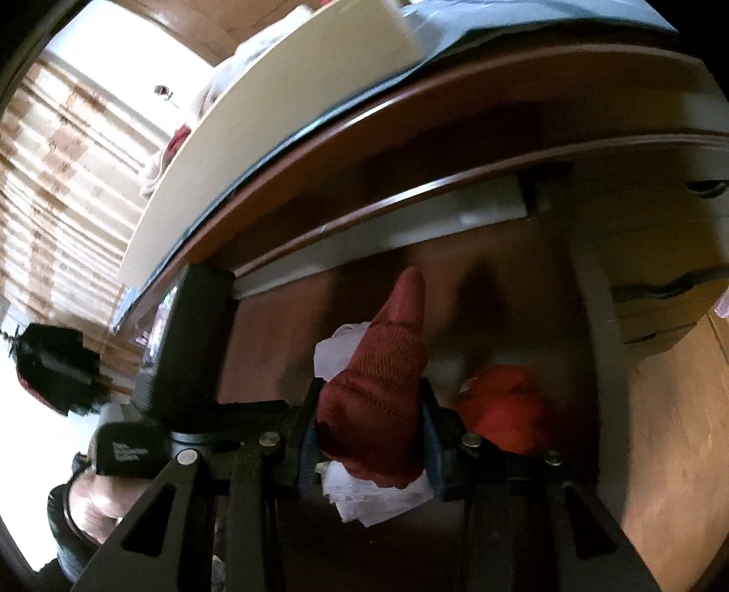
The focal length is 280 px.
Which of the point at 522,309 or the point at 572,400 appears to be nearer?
the point at 572,400

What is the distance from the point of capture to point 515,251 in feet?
0.584

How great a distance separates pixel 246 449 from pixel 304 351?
7.55 inches

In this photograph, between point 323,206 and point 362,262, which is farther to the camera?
point 362,262

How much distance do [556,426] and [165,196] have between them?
9.18 inches

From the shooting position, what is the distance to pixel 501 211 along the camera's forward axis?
0.177 m

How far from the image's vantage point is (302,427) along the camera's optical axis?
0.084 m

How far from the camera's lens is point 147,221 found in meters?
0.114

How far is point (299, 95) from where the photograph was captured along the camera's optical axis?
6.4 cm

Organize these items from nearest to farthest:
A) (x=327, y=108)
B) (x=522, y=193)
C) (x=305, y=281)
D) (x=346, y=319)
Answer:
(x=327, y=108) → (x=522, y=193) → (x=346, y=319) → (x=305, y=281)

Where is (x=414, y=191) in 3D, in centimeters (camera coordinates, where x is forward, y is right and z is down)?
(10.7, 1.9, -5.1)

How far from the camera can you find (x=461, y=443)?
7.5cm

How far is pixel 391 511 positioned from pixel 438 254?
0.185 meters

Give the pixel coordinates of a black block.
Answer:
[130, 451]

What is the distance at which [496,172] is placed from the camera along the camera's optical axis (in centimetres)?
9.2

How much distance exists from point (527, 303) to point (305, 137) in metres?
0.157

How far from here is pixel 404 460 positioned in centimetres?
8.8

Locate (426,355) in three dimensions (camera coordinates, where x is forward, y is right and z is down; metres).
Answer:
(0.110, 0.023, 0.017)
